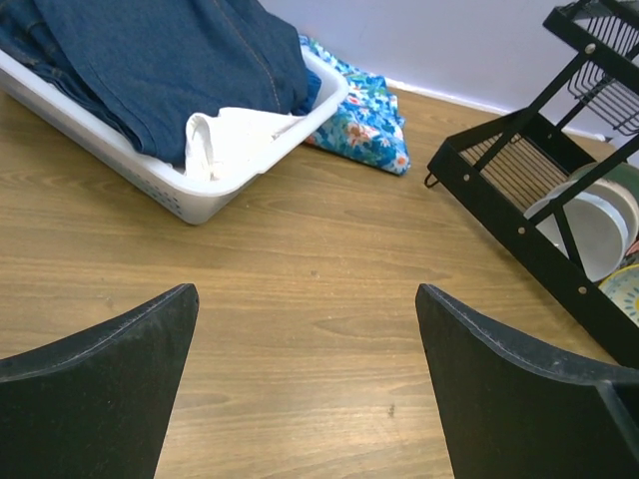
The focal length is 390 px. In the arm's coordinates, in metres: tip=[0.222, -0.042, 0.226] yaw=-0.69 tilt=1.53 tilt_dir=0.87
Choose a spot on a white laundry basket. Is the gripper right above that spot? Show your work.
White laundry basket: pixel (185, 194)
Spot straight below the gripper: (230, 421)
Error right in the picture ≈ -0.067 m
Error up in the picture ≈ 0.136 m
Picture right, in the arm's axes = (cos(yaw), sin(yaw)) = (cos(-0.69), sin(-0.69)) = (0.771, -0.637)
Picture up, in the arm's axes = (-sin(yaw), cos(yaw)) = (0.637, 0.771)
Move = error right * picture right + error up * picture up = -0.067 * (0.771, -0.637) + 0.136 * (0.637, 0.771) = (0.035, 0.148) m
Target = tip + move = (0.222, -0.042) + (0.035, 0.148) = (0.257, 0.106) m
Length of the move = sqrt(0.035^2 + 0.148^2) = 0.152 m
Lined up (within 0.02 m)? 0.152 >= 0.02, so no
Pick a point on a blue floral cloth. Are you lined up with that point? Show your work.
Blue floral cloth: pixel (364, 132)
Spot straight below the gripper: (230, 421)
Error right in the picture ≈ 0.115 m
Error up in the picture ≈ 0.343 m
Picture right, in the arm's axes = (cos(yaw), sin(yaw)) = (cos(-0.69), sin(-0.69)) = (0.771, -0.637)
Picture up, in the arm's axes = (-sin(yaw), cos(yaw)) = (0.637, 0.771)
Move = error right * picture right + error up * picture up = 0.115 * (0.771, -0.637) + 0.343 * (0.637, 0.771) = (0.307, 0.191) m
Target = tip + move = (0.222, -0.042) + (0.307, 0.191) = (0.529, 0.149) m
Length of the move = sqrt(0.307^2 + 0.191^2) = 0.362 m
Lined up (within 0.02 m)? 0.362 >= 0.02, so no
